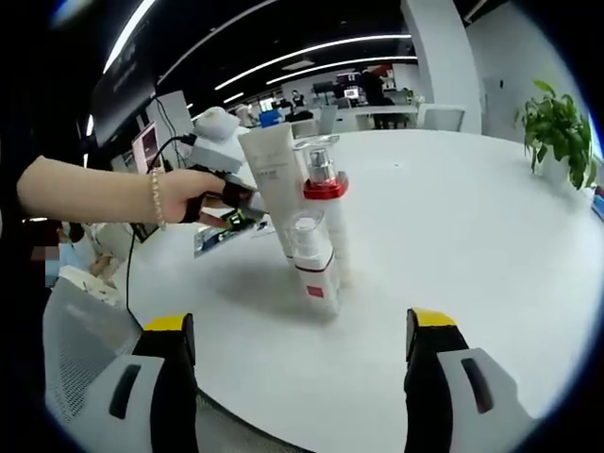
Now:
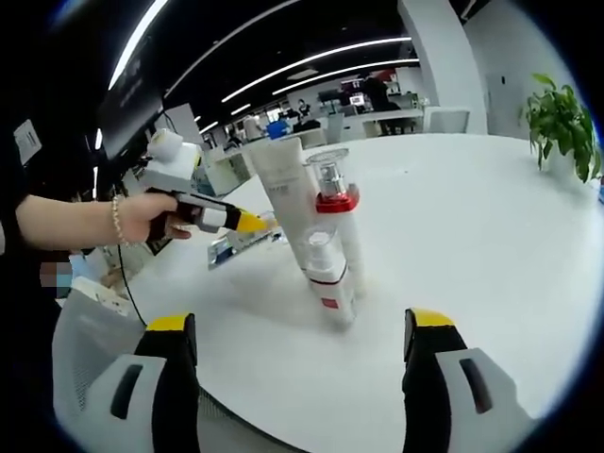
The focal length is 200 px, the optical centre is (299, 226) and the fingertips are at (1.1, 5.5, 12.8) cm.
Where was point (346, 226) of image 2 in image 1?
[334, 214]
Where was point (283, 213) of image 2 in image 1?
[270, 198]
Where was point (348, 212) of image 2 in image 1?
[336, 199]
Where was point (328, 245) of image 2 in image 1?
[315, 231]
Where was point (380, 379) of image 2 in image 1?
[372, 375]
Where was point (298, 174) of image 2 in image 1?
[287, 159]
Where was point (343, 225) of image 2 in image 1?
[331, 212]
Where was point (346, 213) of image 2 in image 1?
[334, 200]
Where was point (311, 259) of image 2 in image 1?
[297, 244]
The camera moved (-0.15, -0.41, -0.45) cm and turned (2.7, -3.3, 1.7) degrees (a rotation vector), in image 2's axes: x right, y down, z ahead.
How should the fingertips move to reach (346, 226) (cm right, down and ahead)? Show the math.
Match in image 1: (334, 214)
Lens distortion: small
With the camera's turn undone = (334, 214) rotated by (-2.7, 3.3, -1.7) degrees = (346, 222)
Disparity in y = 222 - 226 = -4 px, too small to triangulate
Estimated depth ≈ 17.6 cm
Right of the camera ≈ 4.3 cm
Down from the camera ≈ 0.0 cm
From the fingertips = (right, down, depth) - fingertips = (4.3, 0.0, 17.6) - (1.1, 5.5, 12.8) = (3.2, -5.5, 4.8) cm
Between the fingers? no
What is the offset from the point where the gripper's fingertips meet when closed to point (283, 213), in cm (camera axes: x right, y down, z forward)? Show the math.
Match in image 1: (270, 198)
Lens distortion: small
With the camera's turn undone = (270, 198) rotated by (-2.7, 3.3, -1.7) degrees = (281, 208)
Disparity in y = 208 - 213 = -5 px, too small to triangulate
Estimated depth ≈ 21.4 cm
Right of the camera = (x - centre x) * depth / focal length = (283 - 299) * 21.4 / 200 = -1.7 cm
Down from the camera = (y - centre y) * depth / focal length = (213 - 226) * 21.4 / 200 = -1.4 cm
From the fingertips = (right, down, depth) - fingertips = (-1.7, -1.4, 21.4) - (1.1, 5.5, 12.8) = (-2.8, -6.9, 8.6) cm
Between the fingers? no
